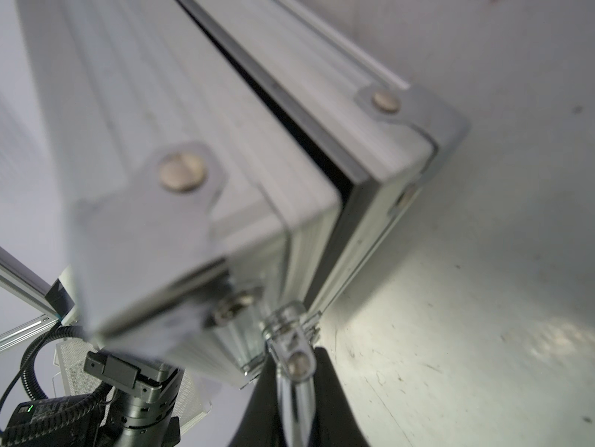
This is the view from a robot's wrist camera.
whether the spot at pixel (258, 373) is farther from the viewer than the spot at pixel (317, 383)
True or false?

True

whether the spot at pixel (544, 119) is farther from the viewer than the spot at pixel (476, 292)
True or false?

False

whether the chrome handle at (291, 364) is farther from the viewer than the spot at pixel (560, 15)
True or false?

True

